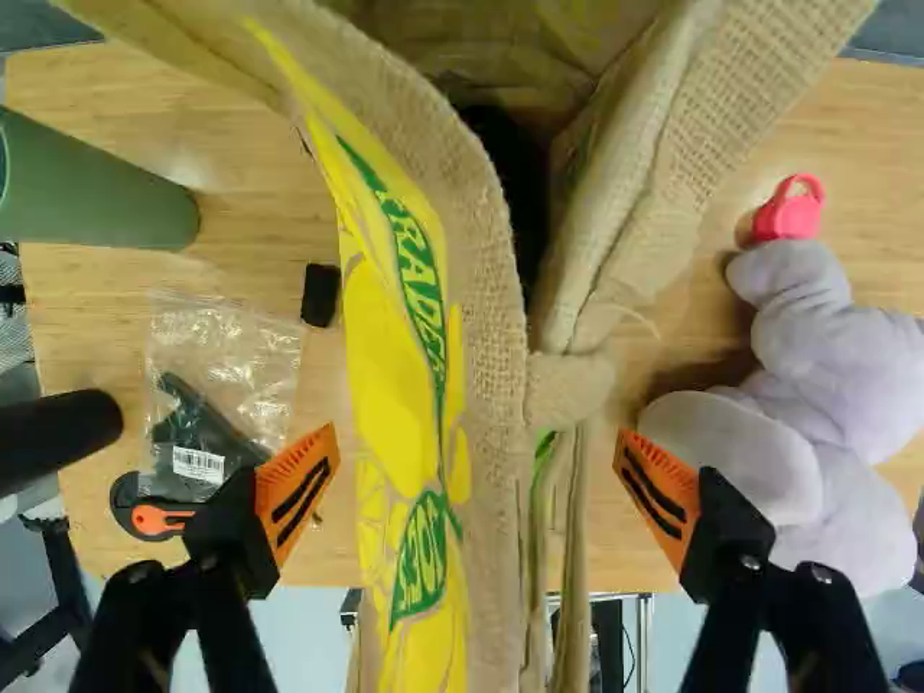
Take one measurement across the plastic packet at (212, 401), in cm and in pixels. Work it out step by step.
Actual size ≈ 15.8 cm
Edges: (147, 394), (290, 410)
Size in pixels = √((290 − 147)² + (410 − 394)²) = 144 px
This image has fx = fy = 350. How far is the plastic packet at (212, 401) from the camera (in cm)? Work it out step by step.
Depth = focal length × actual size ÷ size in pixels = 350 × 15.8 ÷ 144 = 38.4 cm
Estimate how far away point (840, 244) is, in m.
0.355
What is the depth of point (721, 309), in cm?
36.6
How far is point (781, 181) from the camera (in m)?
0.345
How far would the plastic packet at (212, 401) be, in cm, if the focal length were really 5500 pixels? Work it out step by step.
Depth = focal length × actual size ÷ size in pixels = 5500 × 15.8 ÷ 144 = 603.5 cm
